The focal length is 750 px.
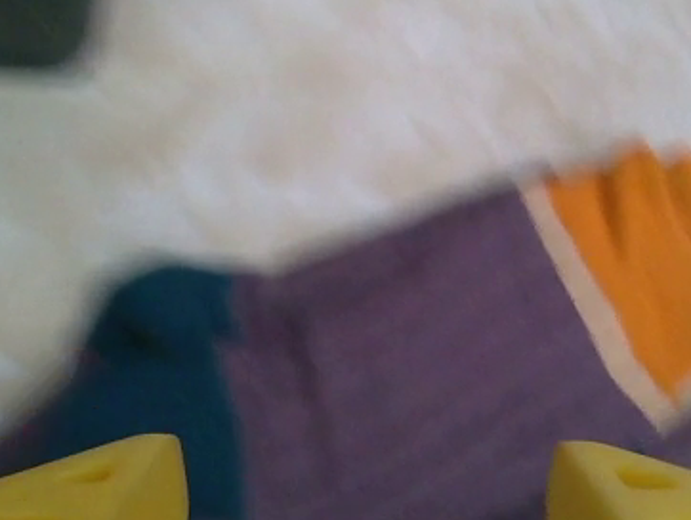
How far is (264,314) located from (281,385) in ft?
0.063

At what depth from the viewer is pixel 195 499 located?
0.179m

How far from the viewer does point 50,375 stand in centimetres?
18.7

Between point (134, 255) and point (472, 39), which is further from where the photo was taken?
point (472, 39)

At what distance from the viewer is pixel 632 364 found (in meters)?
0.232

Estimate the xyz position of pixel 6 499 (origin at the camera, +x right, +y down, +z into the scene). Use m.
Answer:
(-0.033, 0.023, 0.076)

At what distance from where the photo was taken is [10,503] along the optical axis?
7.5 cm

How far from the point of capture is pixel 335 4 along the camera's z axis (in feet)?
0.795

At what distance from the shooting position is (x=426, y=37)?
0.251 m

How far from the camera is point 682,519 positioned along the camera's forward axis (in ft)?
0.234

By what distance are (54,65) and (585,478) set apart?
178mm

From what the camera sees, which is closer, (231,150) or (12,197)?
(12,197)

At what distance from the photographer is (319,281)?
0.209 metres

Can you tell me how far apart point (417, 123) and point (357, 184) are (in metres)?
0.032

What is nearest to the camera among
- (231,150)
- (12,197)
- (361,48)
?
(12,197)

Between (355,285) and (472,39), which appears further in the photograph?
(472,39)

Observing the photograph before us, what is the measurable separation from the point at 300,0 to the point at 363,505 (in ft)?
0.501

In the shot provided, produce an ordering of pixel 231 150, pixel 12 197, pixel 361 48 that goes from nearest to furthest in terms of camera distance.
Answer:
pixel 12 197 → pixel 231 150 → pixel 361 48

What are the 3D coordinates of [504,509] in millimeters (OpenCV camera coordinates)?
(43, 67, 206)

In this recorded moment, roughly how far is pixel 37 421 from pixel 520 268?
0.452 ft

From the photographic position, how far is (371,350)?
8.08 inches

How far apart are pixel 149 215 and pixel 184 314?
0.033 m

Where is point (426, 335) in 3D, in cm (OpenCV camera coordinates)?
(2.3, 2.1, 21.1)
